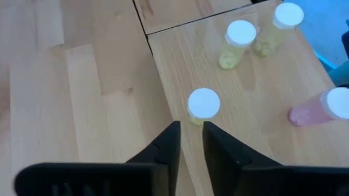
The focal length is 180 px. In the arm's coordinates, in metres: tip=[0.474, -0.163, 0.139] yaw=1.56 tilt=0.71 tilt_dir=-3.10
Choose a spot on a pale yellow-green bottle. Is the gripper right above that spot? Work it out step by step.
Pale yellow-green bottle: at (203, 105)
Spot straight below the gripper: (189, 146)
Error right in the image: about 0.012 m
Error up in the image: about 0.026 m
Image right, in the arm's axes = (cos(yaw), sin(yaw)) = (cos(1.56), sin(1.56)) = (0.011, 1.000)
Image up, in the arm's axes = (-sin(yaw), cos(yaw)) = (-1.000, 0.011)
Move = error right * image right + error up * image up = 0.012 * (0.011, 1.000) + 0.026 * (-1.000, 0.011) = (-0.026, 0.012) m
New position = tip + move = (0.474, -0.163) + (-0.026, 0.012) = (0.448, -0.151) m
Distance to move = sqrt((-0.026)^2 + 0.012^2) = 0.029 m
Lined up (within 0.02 m)? 0.029 >= 0.02, so no
